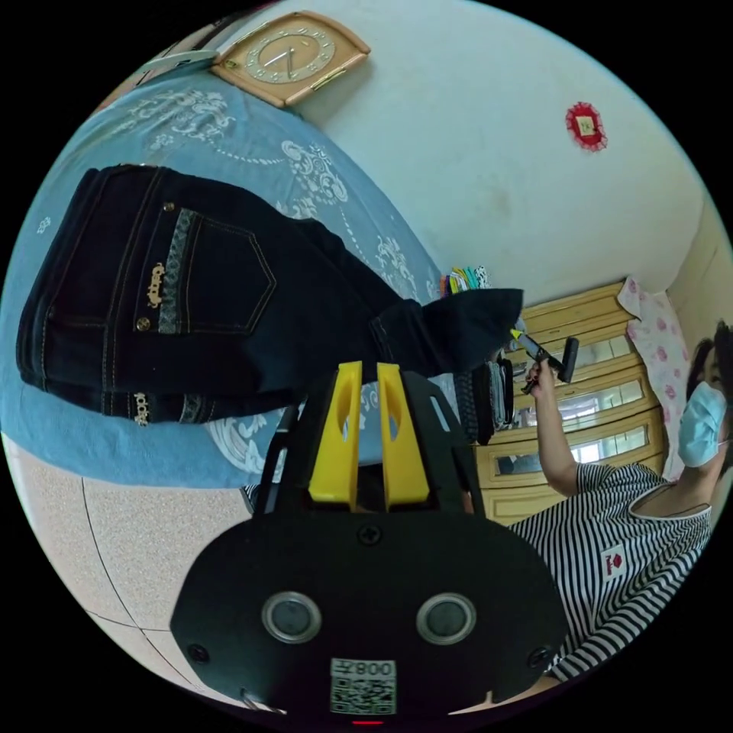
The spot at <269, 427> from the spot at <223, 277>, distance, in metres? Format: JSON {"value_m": 0.234}
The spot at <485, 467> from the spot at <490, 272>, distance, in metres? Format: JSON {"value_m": 2.104}
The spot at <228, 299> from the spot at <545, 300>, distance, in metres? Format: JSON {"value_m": 2.821}
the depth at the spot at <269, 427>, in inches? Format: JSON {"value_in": 11.8}
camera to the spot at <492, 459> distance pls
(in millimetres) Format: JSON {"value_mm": 2143}
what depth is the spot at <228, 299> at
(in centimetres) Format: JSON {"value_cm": 25.4}
